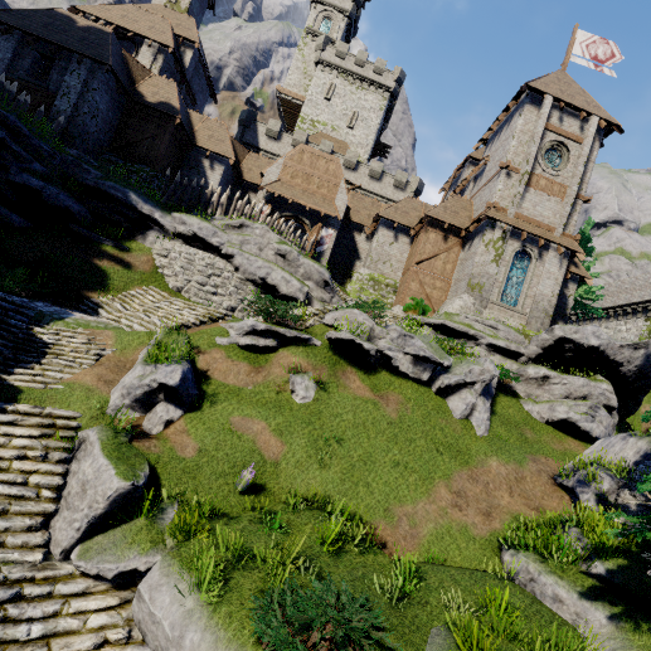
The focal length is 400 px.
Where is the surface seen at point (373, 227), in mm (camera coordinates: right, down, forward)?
(3907, -7696, 32250)

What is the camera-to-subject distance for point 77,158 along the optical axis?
67.0ft

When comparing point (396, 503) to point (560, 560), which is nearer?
point (560, 560)

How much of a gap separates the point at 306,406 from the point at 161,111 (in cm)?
2325

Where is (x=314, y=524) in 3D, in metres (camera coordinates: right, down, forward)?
(-0.26, 5.07, 10.00)

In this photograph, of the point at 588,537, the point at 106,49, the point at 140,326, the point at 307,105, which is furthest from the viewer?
the point at 307,105

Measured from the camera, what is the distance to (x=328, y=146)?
46.1 metres

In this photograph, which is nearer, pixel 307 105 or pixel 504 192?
pixel 504 192

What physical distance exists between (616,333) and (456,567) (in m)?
32.3

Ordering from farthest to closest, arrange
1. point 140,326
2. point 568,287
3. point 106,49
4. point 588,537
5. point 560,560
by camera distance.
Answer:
1. point 568,287
2. point 106,49
3. point 140,326
4. point 588,537
5. point 560,560

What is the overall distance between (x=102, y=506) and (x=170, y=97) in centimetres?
2799

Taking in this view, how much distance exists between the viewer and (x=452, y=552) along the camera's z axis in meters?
10.4

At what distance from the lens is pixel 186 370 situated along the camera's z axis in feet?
39.7

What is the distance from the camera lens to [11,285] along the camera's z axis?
49.6 ft

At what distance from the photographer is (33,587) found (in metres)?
7.47

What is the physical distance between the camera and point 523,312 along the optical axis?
24.6 meters

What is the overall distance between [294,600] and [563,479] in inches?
443

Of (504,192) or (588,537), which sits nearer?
(588,537)

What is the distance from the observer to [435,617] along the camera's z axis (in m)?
7.24

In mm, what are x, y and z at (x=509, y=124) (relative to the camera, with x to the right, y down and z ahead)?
(12834, -13900, 27892)

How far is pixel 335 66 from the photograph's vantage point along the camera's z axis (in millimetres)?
52879

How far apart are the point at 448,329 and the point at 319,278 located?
806cm

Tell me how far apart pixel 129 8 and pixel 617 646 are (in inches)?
1736
